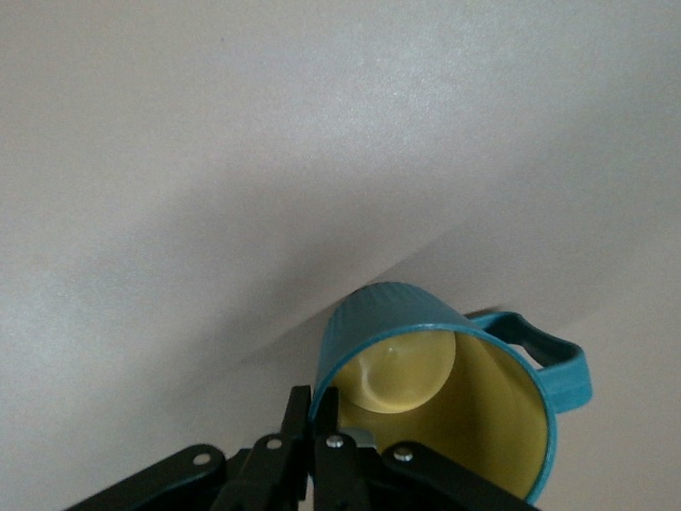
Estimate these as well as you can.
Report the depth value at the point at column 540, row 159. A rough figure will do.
21 cm
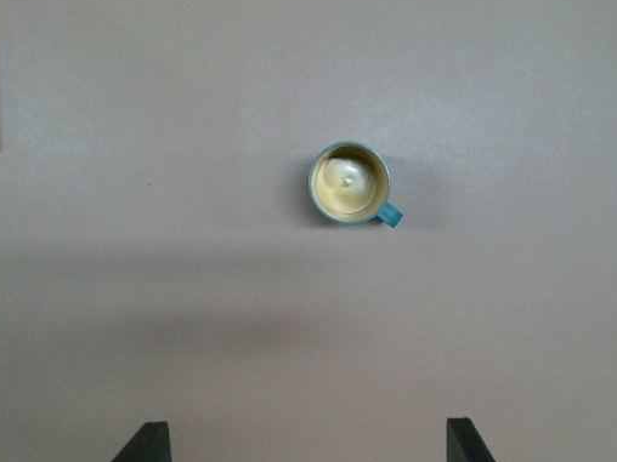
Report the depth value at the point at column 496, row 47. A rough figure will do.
54 cm
